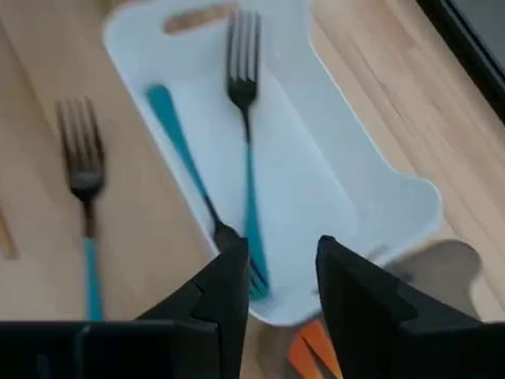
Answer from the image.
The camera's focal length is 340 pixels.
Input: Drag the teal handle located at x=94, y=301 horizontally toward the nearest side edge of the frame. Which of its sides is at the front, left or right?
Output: left
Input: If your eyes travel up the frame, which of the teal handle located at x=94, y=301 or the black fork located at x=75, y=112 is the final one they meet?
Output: the black fork
